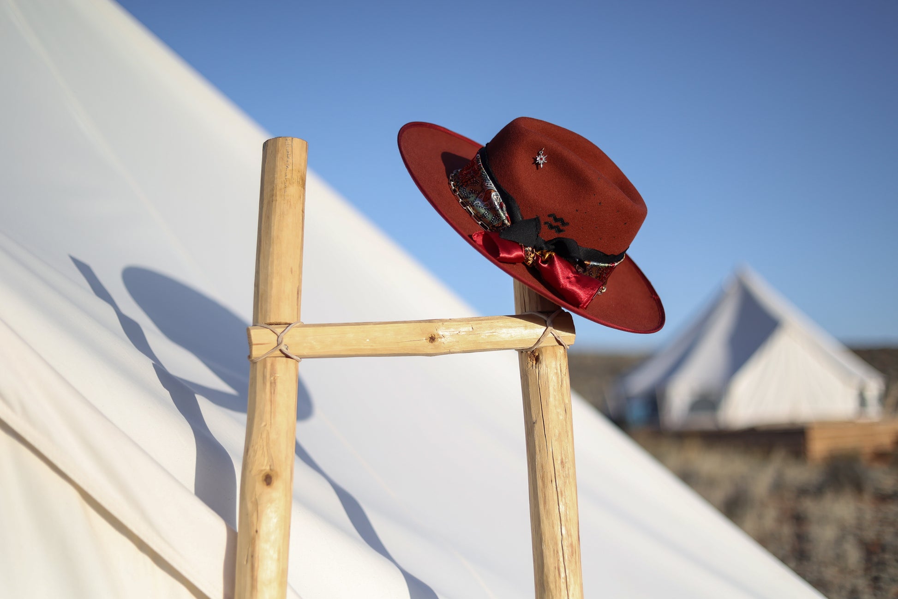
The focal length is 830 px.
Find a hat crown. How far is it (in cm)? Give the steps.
Location: (565, 185)
Edges: (496, 135), (634, 234)
Span in pixels = √((634 - 496)² + (234 - 135)²) = 170 px
Real span ≈ 19.7 cm
Depth = focal length · real span / span in pixels = 830 · 19.7 / 170 = 96.2 cm
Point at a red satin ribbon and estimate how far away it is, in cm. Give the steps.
Location: (545, 268)
Edges: (474, 233), (595, 295)
Span in pixels = √((595 - 474)² + (295 - 233)²) = 136 px
Real span ≈ 15.5 cm
Depth = focal length · real span / span in pixels = 830 · 15.5 / 136 = 94.6 cm
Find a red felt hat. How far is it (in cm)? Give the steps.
Location: (542, 214)
Edges: (410, 122), (663, 308)
Span in pixels = √((663 - 410)² + (308 - 122)²) = 314 px
Real span ≈ 36.6 cm
Depth = focal length · real span / span in pixels = 830 · 36.6 / 314 = 96.7 cm
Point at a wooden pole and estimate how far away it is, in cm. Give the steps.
Location: (414, 336)
Edges: (249, 342), (573, 331)
Span in pixels = √((573 - 249)² + (342 - 331)²) = 324 px
Real span ≈ 36.8 cm
Depth = focal length · real span / span in pixels = 830 · 36.8 / 324 = 94.3 cm
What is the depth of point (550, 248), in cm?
96.5
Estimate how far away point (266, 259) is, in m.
0.937
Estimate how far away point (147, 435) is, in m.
0.947
